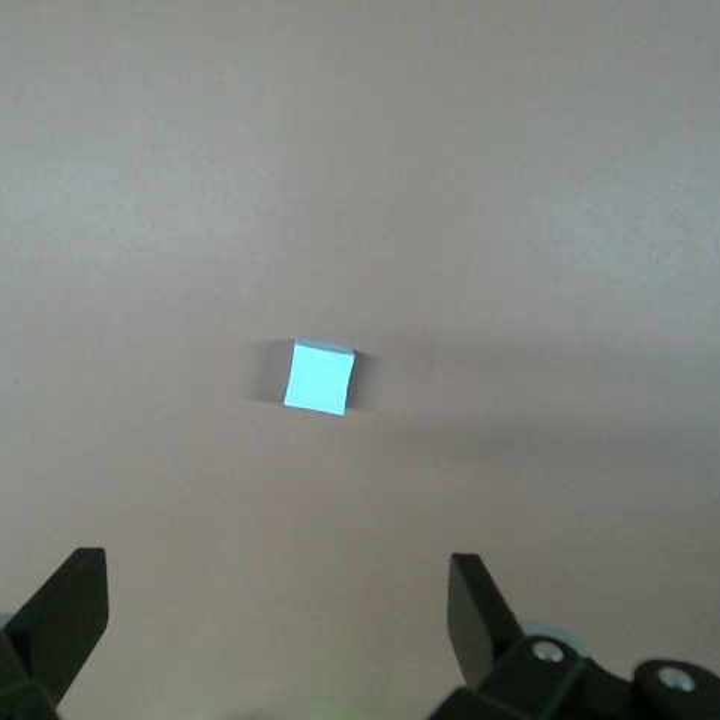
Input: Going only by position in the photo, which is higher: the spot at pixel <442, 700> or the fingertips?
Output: the fingertips
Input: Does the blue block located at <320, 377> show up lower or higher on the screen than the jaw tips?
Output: higher
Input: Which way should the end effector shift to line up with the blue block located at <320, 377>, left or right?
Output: right
